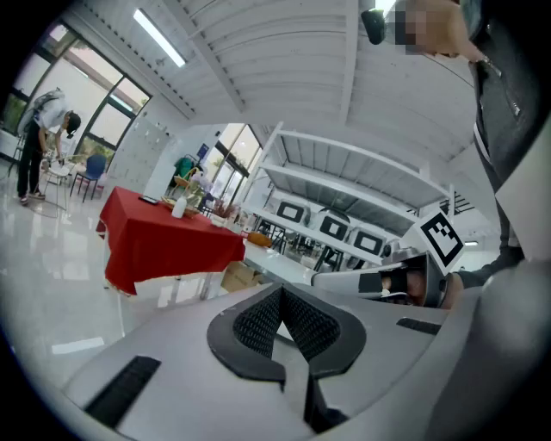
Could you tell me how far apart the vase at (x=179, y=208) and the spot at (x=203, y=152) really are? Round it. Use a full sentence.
Measured point to point, the vase at (x=179, y=208) and the spot at (x=203, y=152) are 13ft apart.
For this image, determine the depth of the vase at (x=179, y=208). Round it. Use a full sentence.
The vase at (x=179, y=208) sits 2ft from the camera.
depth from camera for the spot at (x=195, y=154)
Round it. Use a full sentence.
The camera depth at the spot at (x=195, y=154) is 11ft.
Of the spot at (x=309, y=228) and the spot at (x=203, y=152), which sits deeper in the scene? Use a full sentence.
Between the spot at (x=309, y=228) and the spot at (x=203, y=152), the one lying at greater depth is the spot at (x=203, y=152).
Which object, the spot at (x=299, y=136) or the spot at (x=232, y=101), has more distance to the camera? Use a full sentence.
When the spot at (x=299, y=136) and the spot at (x=232, y=101) are compared by camera distance, the farther is the spot at (x=232, y=101).
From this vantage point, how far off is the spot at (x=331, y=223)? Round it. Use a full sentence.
From the viewpoint of this photo, the spot at (x=331, y=223) is 3ft away.
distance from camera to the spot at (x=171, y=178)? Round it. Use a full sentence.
From the lens, the spot at (x=171, y=178) is about 9ft away.
